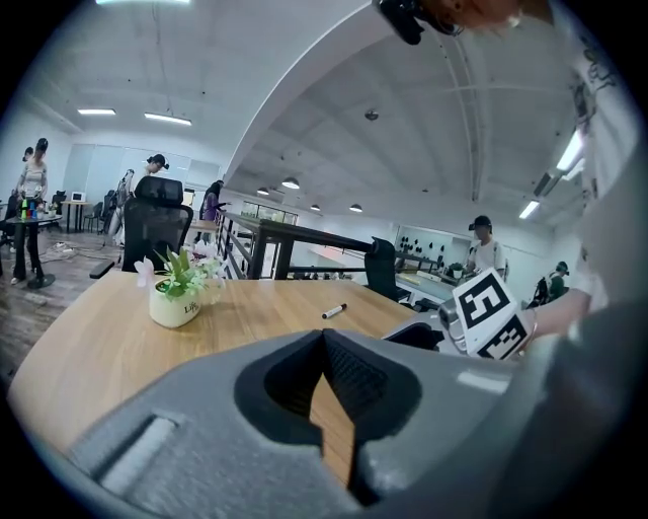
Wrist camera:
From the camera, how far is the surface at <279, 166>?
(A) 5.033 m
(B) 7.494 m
A

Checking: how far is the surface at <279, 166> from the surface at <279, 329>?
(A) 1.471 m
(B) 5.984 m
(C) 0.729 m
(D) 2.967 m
B

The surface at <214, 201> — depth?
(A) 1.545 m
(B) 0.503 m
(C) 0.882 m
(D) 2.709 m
D

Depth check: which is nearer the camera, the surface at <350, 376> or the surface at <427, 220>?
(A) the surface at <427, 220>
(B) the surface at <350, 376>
B

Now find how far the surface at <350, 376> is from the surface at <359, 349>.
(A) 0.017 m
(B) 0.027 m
A

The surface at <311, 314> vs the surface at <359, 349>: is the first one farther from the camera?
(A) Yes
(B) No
A

